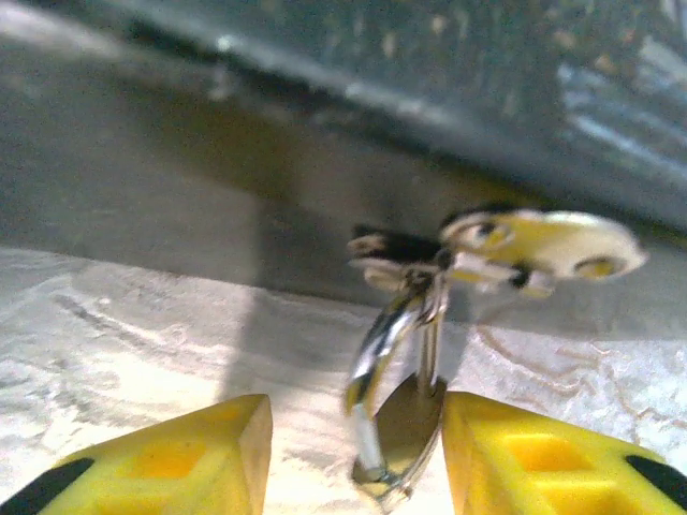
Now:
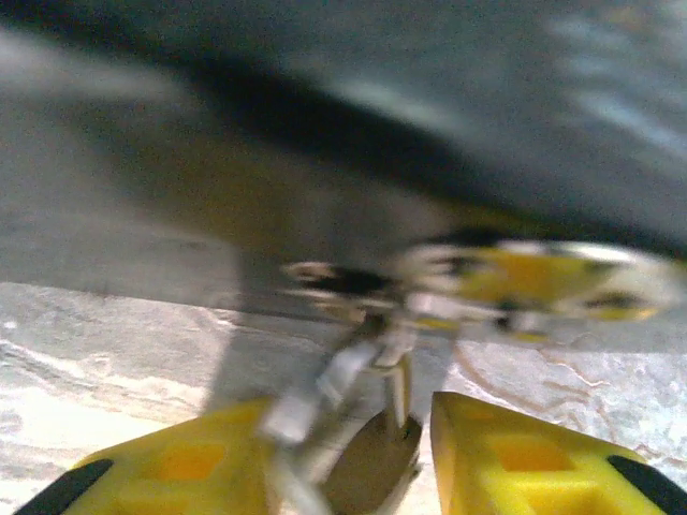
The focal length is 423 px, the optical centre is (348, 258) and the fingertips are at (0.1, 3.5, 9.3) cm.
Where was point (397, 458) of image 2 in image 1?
[430, 409]
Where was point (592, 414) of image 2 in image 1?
[603, 380]
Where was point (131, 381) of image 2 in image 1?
[202, 348]
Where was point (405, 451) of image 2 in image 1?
[434, 406]
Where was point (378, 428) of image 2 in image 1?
[411, 386]
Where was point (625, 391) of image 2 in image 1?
[633, 358]
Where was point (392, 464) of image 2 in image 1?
[427, 414]
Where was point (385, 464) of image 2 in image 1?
[419, 415]
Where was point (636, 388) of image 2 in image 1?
[644, 357]
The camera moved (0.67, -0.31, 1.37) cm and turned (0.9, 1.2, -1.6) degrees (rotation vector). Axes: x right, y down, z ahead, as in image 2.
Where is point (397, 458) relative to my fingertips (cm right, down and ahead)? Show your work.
Match in image 1: (430, 409)
Lens distortion: small
Corrected for the turn = (430, 409) rotated by (-0.9, -1.2, 1.6) degrees = (417, 418)
Shift in y = 418 − 458 = -40 px
Pixels from centre = 418 − 258 = 160 px
Depth = (focal length × move down − pixels from centre × move ahead) / shift = (423 × (-0.31) − 160 × 1.37) / (-40) = (-131.13 − 219.2) / (-40) = -350.33 / (-40) = 8.8 cm
Right of the camera = (x − centre x) × depth / focal length = (397 − 348) × 8.8 / 423 = 1.0 cm
Down from the camera = (y − centre y) × depth / focal length = (458 − 258) × 8.8 / 423 = 4.2 cm
Offset = (right, down, depth) − fingertips = (1.0, 4.2, 8.8) − (0.1, 3.5, 9.3) = (0.9, 0.7, -0.5) cm
Is that point where the fingertips would close? yes
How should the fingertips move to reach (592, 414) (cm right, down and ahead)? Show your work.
Match in image 1: (603, 380)
Lens distortion: small
Corrected for the turn = (603, 380) rotated by (-0.9, -1.2, 1.6) degrees = (589, 393)
Shift in y = 393 − 414 = -21 px
Pixels from centre = 393 − 258 = 135 px
Depth = (focal length × move down − pixels from centre × move ahead) / shift = (423 × (-0.31) − 135 × 1.37) / (-21) = (-131.13 − 184.95) / (-21) = -316.08 / (-21) = 15.1 cm
Right of the camera ≈ 8.9 cm
Down from the camera ≈ 5.6 cm
Offset = (right, down, depth) − fingertips = (8.9, 5.6, 15.1) − (0.1, 3.5, 9.3) = (8.8, 2.1, 5.8) cm
Is that point where the fingertips would close? no
